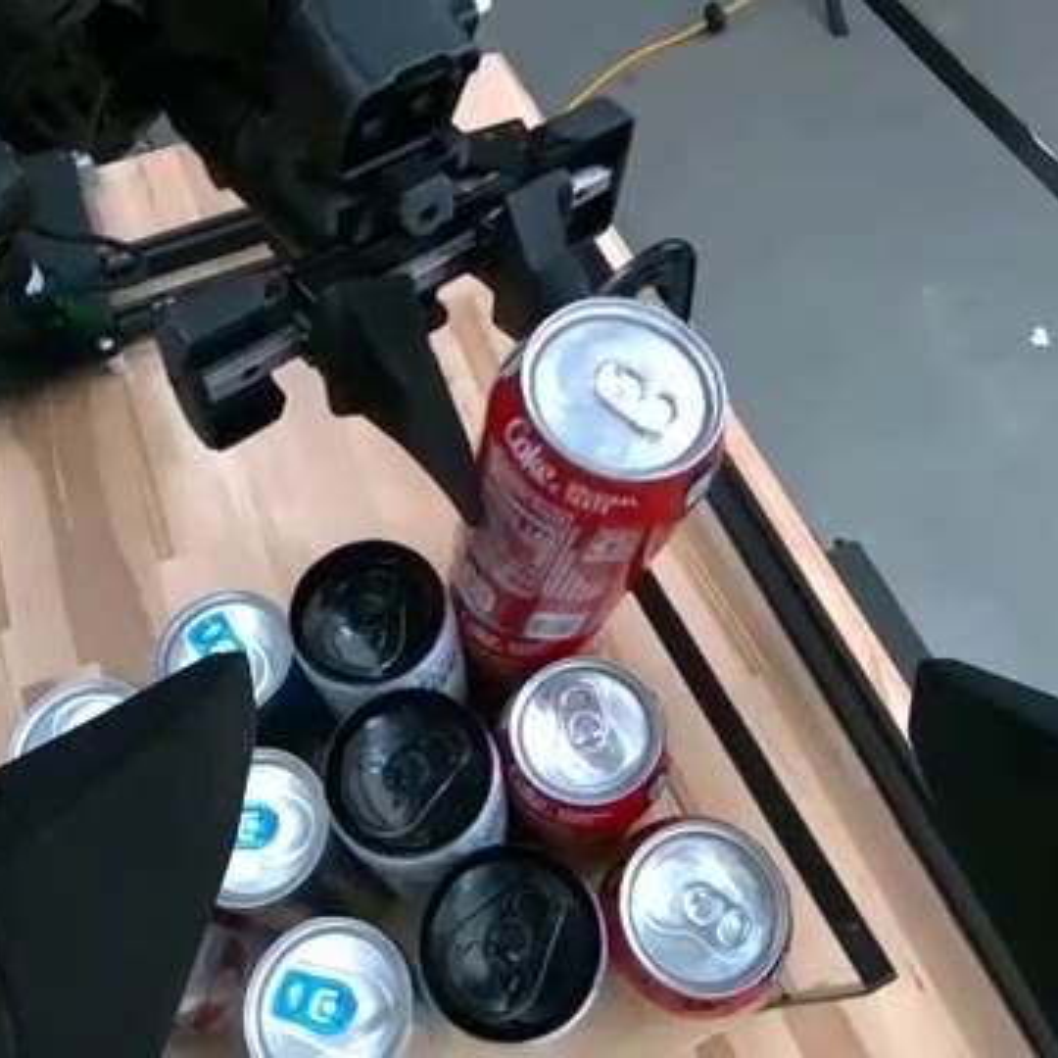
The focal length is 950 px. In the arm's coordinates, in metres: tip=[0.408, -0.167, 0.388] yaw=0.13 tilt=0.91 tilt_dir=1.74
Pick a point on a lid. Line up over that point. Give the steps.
Lid: at (509, 921)
Where the gripper would land: (586, 945)
Offset right in the picture ≈ -0.022 m
Offset up in the picture ≈ 0.007 m
Picture right, in the arm's axes = (cos(yaw), sin(yaw)) = (cos(0.13), sin(0.13)) = (0.992, 0.130)
Picture up, in the arm's axes = (-sin(yaw), cos(yaw)) = (-0.130, 0.992)
Move = offset right × picture right + offset up × picture up = -0.022 × (0.992, 0.130) + 0.007 × (-0.130, 0.992) = (-0.023, 0.004) m
Goal = tip + move = (0.408, -0.167) + (-0.023, 0.004) = (0.385, -0.163) m
Distance to move = √((-0.023)² + 0.004²) = 0.023 m
Lined up before moving (within 0.02 m)? 0.023 ≥ 0.02, so no
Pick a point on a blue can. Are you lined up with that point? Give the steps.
Blue can: at (227, 621)
Where the gripper would land: (586, 945)
Offset right in the picture ≈ -0.128 m
Offset up in the picture ≈ 0.113 m
Picture right, in the arm's axes = (cos(yaw), sin(yaw)) = (cos(0.13), sin(0.13)) = (0.992, 0.130)
Picture up, in the arm's axes = (-sin(yaw), cos(yaw)) = (-0.130, 0.992)
Move = offset right × picture right + offset up × picture up = -0.128 × (0.992, 0.130) + 0.113 × (-0.130, 0.992) = (-0.142, 0.095) m
Goal = tip + move = (0.408, -0.167) + (-0.142, 0.095) = (0.266, -0.072) m
Distance to move = √((-0.142)² + 0.095²) = 0.171 m
Lined up (within 0.02 m)? 0.171 ≥ 0.02, so no
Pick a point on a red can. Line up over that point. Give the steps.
Red can: at (580, 724)
Where the gripper would land: (586, 945)
Offset right in the picture ≈ 0.001 m
Offset up in the picture ≈ 0.078 m
Picture right, in the arm's axes = (cos(yaw), sin(yaw)) = (cos(0.13), sin(0.13)) = (0.992, 0.130)
Picture up, in the arm's axes = (-sin(yaw), cos(yaw)) = (-0.130, 0.992)
Move = offset right × picture right + offset up × picture up = 0.001 × (0.992, 0.130) + 0.078 × (-0.130, 0.992) = (-0.009, 0.078) m
Goal = tip + move = (0.408, -0.167) + (-0.009, 0.078) = (0.399, -0.089) m
Distance to move = √((-0.009)² + 0.078²) = 0.079 m
Lined up before moving (within 0.02 m)? 0.079 ≥ 0.02, so no
